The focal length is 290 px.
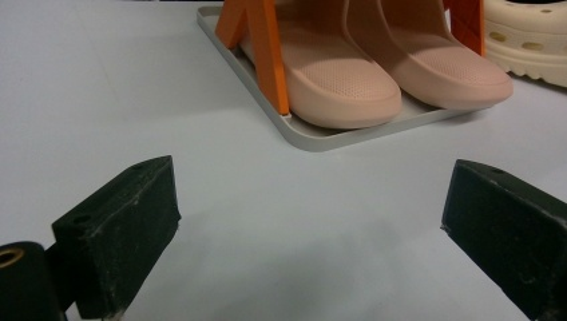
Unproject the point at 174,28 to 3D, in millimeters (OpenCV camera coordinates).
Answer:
(-117, -142, 310)

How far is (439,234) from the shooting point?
0.161 metres

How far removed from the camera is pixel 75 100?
0.202m

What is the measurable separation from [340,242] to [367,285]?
0.94 inches

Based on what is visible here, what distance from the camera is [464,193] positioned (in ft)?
0.282

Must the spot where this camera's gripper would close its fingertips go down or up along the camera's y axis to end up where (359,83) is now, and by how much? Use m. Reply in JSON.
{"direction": "up", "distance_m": 0.060}

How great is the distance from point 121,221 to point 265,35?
6.38 inches

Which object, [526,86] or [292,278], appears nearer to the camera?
[292,278]

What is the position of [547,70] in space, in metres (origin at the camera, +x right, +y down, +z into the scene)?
(0.301, -0.103, 0.329)

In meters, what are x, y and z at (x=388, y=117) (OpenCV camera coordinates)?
(0.073, -0.030, 0.201)

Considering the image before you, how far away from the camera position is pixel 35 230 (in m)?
0.132

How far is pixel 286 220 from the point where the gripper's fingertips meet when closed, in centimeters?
4.9

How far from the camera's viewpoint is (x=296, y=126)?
20.7cm

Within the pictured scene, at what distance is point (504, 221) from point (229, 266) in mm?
106

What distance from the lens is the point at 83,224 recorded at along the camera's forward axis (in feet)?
0.193

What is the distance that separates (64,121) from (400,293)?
221 millimetres

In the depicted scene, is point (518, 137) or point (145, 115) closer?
point (145, 115)

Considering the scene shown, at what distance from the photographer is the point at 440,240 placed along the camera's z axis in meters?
0.159

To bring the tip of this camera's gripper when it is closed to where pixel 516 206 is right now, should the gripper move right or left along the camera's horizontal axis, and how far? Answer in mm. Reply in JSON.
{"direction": "right", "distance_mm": 47}

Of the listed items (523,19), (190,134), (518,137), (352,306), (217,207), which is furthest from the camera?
(523,19)

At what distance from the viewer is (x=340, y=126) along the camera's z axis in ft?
0.640

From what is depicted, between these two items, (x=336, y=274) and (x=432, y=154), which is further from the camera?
(x=432, y=154)

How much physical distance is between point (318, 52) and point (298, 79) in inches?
1.68

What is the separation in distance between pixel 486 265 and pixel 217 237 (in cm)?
10.9

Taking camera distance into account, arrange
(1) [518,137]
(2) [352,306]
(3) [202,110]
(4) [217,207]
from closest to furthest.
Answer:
(2) [352,306] → (4) [217,207] → (3) [202,110] → (1) [518,137]

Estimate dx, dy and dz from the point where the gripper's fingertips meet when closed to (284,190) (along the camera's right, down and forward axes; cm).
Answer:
(-0.9, 1.0, 5.6)

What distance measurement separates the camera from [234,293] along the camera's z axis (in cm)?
12.5
